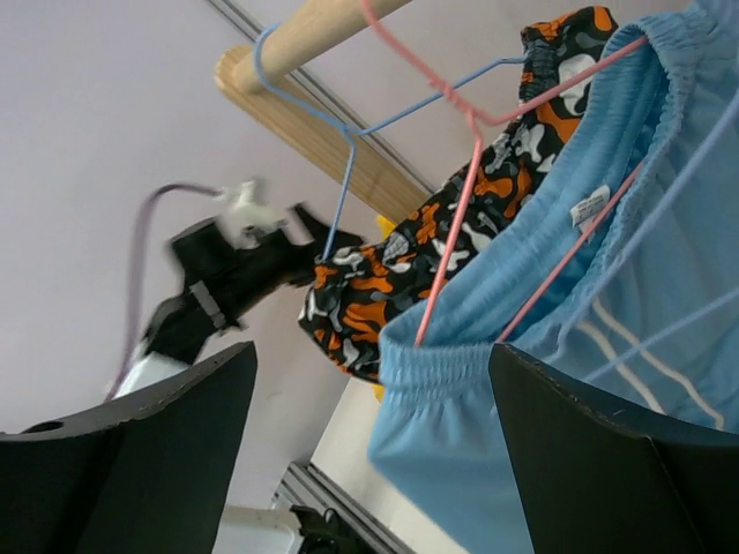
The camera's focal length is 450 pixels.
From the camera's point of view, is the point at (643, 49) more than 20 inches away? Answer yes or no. no
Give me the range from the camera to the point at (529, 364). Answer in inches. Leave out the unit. 4.5
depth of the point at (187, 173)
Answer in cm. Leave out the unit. 84.7
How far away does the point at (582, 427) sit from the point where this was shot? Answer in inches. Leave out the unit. 3.3
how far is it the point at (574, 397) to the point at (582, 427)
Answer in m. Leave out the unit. 0.008
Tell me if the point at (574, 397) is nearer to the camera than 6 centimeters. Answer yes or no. no
